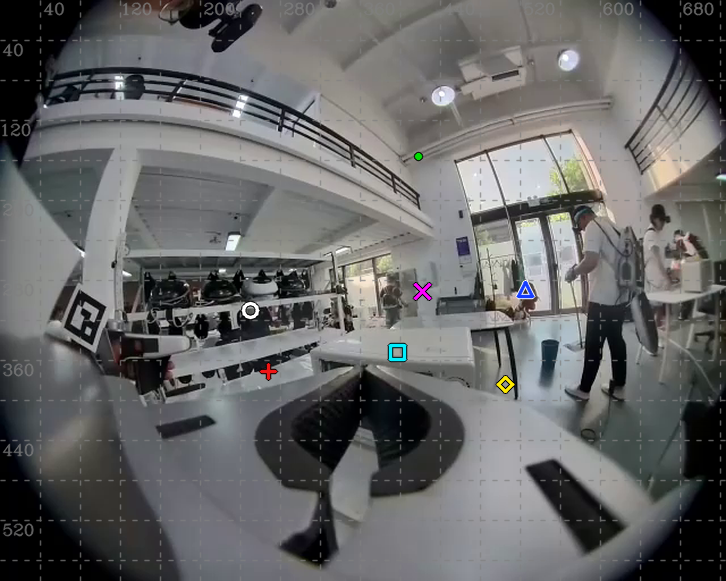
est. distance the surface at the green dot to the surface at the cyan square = 5.08 meters
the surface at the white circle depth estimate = 1.77 meters
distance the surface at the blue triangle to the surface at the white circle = 4.71 meters
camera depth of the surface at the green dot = 3.80 meters
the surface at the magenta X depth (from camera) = 4.16 meters
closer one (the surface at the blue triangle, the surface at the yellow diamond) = The surface at the yellow diamond
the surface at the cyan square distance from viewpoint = 0.40 meters
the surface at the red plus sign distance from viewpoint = 1.76 meters
